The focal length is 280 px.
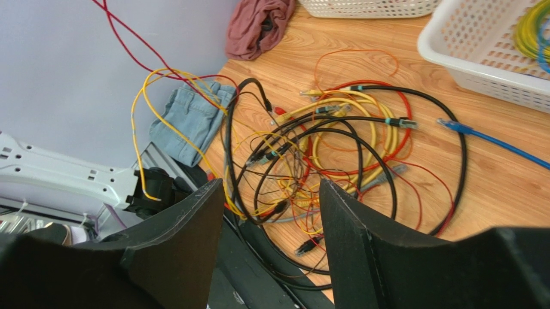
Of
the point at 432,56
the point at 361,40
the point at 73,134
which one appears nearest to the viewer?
the point at 432,56

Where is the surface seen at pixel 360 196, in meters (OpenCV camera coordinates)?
(0.131, 0.064, 0.407)

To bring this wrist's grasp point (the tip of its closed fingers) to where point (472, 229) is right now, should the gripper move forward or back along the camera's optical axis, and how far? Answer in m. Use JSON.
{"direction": "forward", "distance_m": 0.175}

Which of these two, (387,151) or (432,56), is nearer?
(432,56)

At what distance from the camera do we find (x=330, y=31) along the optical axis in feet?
1.956

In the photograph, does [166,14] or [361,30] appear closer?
[361,30]

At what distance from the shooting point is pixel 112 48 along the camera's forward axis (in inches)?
25.21

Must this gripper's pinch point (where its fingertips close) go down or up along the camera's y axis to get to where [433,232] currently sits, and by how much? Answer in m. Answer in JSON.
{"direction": "down", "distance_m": 0.081}

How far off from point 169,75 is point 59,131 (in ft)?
0.952

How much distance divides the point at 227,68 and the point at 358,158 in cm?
47.1

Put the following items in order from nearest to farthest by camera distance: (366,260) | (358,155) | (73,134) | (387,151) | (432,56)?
(366,260) → (432,56) → (387,151) → (358,155) → (73,134)

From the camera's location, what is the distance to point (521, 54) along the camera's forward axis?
370 millimetres

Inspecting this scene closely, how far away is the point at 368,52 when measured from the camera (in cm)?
51.8

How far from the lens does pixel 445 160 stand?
372mm

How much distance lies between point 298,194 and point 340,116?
0.148 metres

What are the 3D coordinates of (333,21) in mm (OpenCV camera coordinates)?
(136, -290, 604)

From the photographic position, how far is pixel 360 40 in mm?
540

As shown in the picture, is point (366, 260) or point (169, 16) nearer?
point (366, 260)

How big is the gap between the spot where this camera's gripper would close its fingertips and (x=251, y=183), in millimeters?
392

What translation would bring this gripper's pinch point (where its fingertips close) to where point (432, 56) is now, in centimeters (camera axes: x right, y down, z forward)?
(19.4, -13.4, 18.0)

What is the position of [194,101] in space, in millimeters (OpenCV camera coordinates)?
(-194, -131, 696)

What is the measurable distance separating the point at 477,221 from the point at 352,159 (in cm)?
18.0

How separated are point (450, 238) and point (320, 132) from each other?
0.249 m

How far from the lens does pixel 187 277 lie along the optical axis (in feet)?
0.293

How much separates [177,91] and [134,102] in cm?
11.5

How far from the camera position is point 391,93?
0.455 meters

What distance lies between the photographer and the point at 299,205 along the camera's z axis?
458mm
